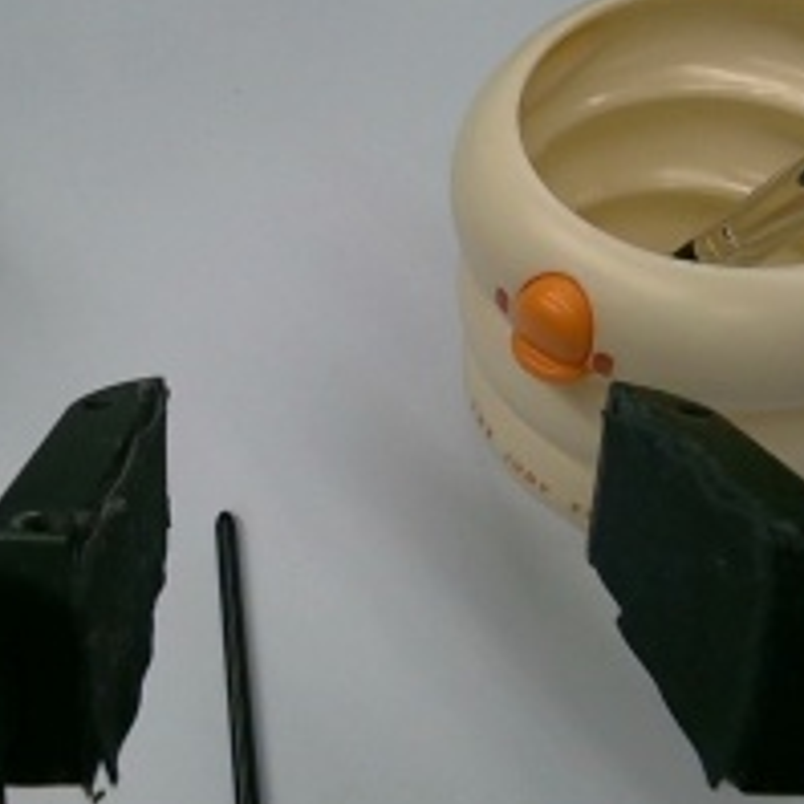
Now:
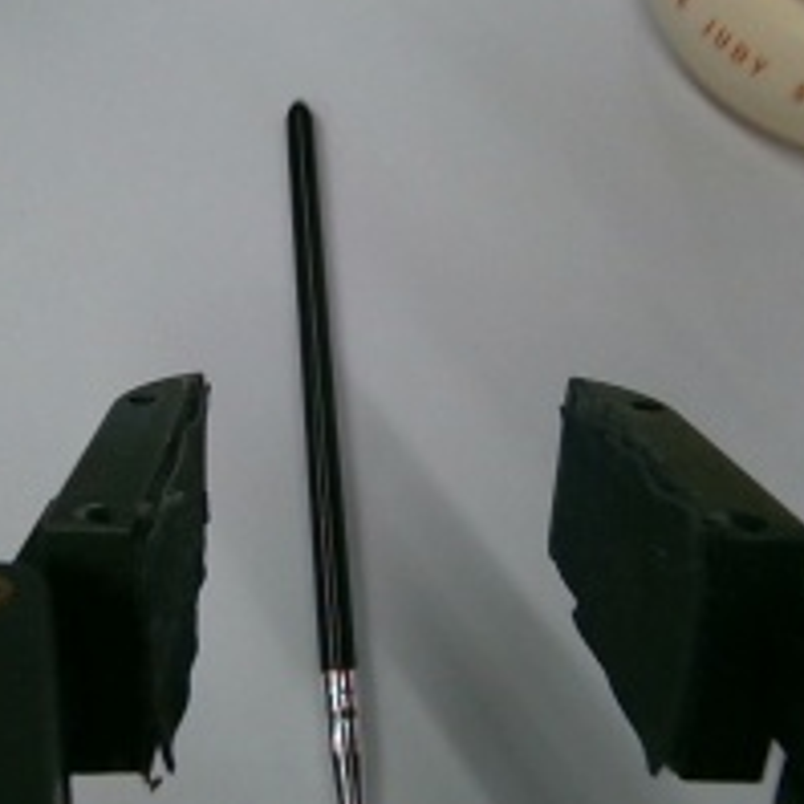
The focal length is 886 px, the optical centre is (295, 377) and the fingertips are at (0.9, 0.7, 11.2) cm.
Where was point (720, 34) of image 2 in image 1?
[516, 463]
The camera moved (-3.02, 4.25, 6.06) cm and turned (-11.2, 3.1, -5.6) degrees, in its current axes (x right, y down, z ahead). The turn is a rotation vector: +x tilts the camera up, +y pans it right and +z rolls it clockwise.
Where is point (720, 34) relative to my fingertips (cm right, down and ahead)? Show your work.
Same point in image 1: (516, 463)
Lens distortion: small
With the camera's turn undone = (516, 463) rotated by (11.2, -3.1, 5.6) degrees = (464, 308)
Shift in y = 308 - 34 = 274 px
Pixels from centre = 308 - 377 = -69 px
Depth = (focal length · move down - pixels from centre · move ahead) / shift = (886 · 4.25 - (-69) · 6.06) / 274 = (3765.5 - (-418.14)) / 274 = 4183.64 / 274 = 15.3 cm
Right of the camera = (x - centre x) · depth / focal length = (720 - 295) · 15.3 / 886 = 7.3 cm
Down from the camera = (y - centre y) · depth / focal length = (34 - 377) · 15.3 / 886 = -5.9 cm
Offset = (right, down, depth) - fingertips = (7.3, -5.9, 15.3) - (0.9, 0.7, 11.2) = (6.4, -6.6, 4.1) cm
Is that point where the fingertips would close? no
